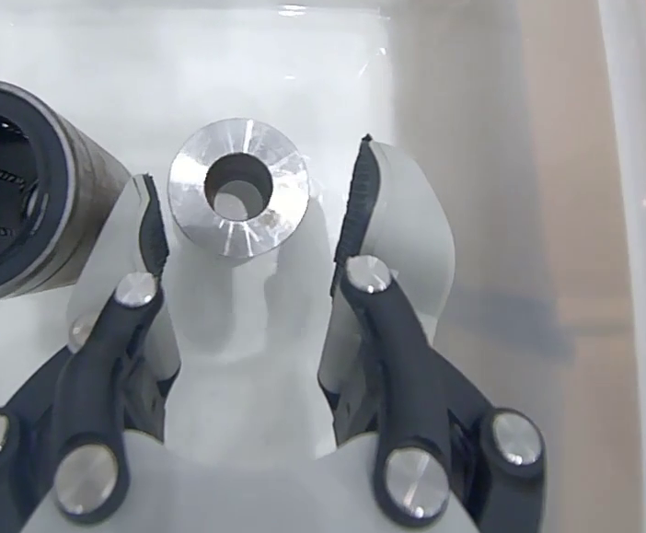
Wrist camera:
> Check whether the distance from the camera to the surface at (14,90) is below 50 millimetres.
no
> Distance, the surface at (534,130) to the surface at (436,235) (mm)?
35 millimetres
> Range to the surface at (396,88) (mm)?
172 millimetres.
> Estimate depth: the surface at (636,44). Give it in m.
It's about 0.082 metres away.
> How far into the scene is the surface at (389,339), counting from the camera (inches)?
Maybe 3.3 inches.
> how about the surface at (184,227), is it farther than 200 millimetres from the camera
no
